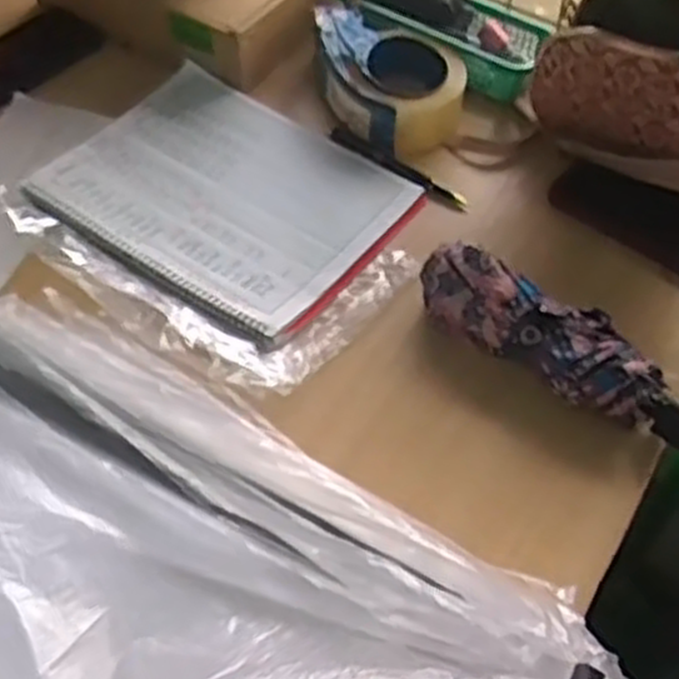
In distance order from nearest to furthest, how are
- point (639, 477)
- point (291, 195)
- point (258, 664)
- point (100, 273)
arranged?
point (258, 664), point (639, 477), point (100, 273), point (291, 195)

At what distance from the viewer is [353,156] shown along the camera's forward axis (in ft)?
2.895

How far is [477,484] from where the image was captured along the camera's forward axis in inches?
27.04

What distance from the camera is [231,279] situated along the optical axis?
78.8cm

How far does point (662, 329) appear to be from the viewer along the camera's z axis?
779 mm

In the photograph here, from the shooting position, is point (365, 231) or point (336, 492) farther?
point (365, 231)

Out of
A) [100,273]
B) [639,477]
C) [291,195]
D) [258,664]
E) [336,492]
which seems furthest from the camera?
[291,195]

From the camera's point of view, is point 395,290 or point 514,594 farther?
point 395,290

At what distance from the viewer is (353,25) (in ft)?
3.068

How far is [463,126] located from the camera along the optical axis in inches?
37.38

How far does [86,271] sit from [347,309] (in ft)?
0.690

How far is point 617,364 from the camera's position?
670 mm

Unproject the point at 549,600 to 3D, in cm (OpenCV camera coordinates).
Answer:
(12.7, 15.8, 54.3)

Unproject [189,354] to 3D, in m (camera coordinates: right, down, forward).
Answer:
(-0.117, 0.012, 0.733)

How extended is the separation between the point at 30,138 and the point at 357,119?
314 mm

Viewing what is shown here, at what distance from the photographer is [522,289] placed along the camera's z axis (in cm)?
71.5

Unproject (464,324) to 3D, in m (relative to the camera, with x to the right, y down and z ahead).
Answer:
(0.100, -0.012, 0.731)

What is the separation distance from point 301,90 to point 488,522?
546 millimetres

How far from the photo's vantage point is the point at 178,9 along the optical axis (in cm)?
93.3

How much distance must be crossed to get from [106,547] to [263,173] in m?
0.406

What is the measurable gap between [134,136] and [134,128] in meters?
0.014

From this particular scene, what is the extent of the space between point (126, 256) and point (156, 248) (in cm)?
2.6

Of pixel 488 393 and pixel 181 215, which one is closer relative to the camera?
pixel 488 393
